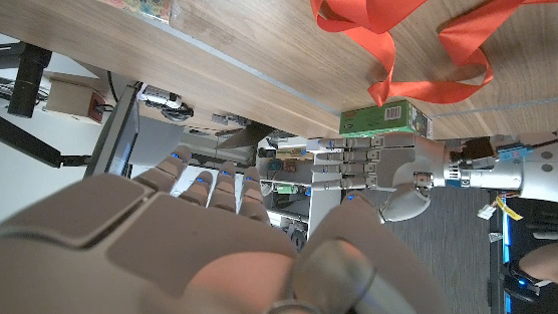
**Give me the range from the camera to point (x=196, y=70).
A) 17 inches
B) 8 inches**
A

**Give me the range from the camera to point (x=125, y=49).
A) 15 inches
B) 30 inches
C) 8 inches
D) 59 inches**
A

**Give me the range from the camera to point (x=519, y=69).
A) 13 inches
B) 7 inches**
A

**Give me the range from the camera to point (x=436, y=10).
A) 4 inches
B) 10 inches**
B

**Give me the range from the camera to point (x=446, y=160).
A) 12 inches
B) 8 inches
C) 3 inches
D) 5 inches**
A

**Give me the range from the camera to point (x=469, y=33).
A) 15 inches
B) 23 inches
C) 10 inches**
C

